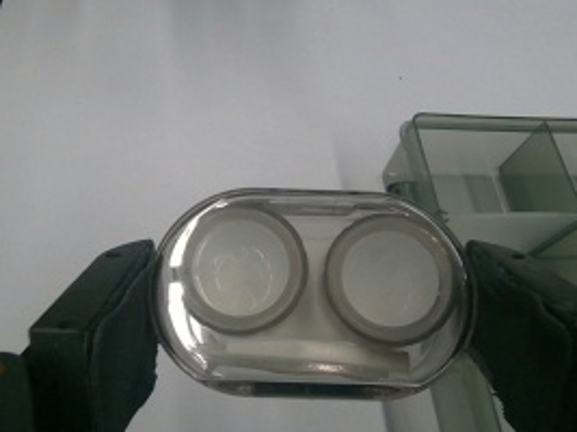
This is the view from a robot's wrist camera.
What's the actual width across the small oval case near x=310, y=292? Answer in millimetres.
35 mm
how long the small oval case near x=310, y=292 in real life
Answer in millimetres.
52 mm
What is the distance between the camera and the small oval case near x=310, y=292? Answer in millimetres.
79 mm
